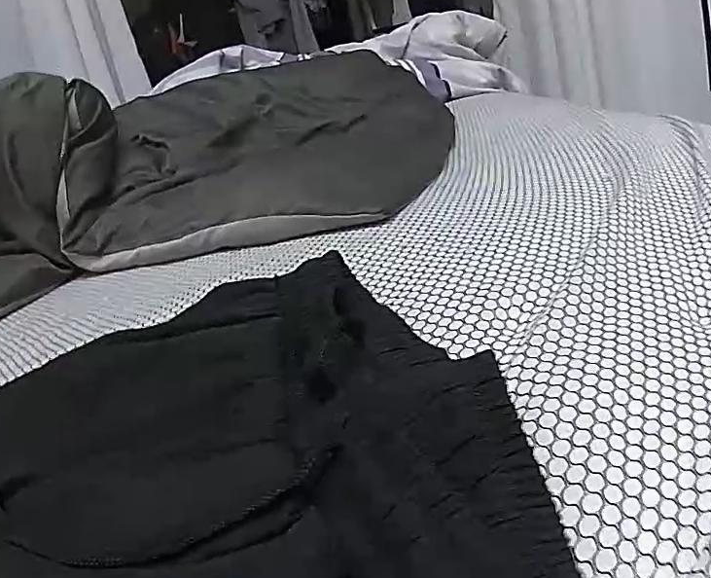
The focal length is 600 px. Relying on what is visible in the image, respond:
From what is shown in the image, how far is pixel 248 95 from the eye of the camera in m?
1.041

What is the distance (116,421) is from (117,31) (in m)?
1.884

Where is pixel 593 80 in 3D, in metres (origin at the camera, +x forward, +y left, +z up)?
(1.891, -0.814, 0.770)

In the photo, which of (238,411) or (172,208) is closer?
(238,411)

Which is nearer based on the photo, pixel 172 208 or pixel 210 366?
pixel 210 366

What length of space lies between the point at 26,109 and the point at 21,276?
0.279 m

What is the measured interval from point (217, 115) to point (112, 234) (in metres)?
0.340

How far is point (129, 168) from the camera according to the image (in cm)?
88.9

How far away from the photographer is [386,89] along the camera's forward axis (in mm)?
1028

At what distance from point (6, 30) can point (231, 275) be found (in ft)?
5.651

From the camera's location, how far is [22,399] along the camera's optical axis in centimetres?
37.9

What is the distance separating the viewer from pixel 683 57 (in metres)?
1.672

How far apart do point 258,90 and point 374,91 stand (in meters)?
0.210

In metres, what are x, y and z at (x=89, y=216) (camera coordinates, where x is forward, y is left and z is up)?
(0.797, 0.375, 0.119)

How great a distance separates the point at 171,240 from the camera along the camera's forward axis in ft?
2.274

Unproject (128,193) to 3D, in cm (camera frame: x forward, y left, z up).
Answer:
(81.4, 32.1, 15.0)

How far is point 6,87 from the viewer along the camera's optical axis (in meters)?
0.827

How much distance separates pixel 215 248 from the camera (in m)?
0.678

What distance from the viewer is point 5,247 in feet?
2.618

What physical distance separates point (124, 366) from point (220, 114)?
2.372 feet
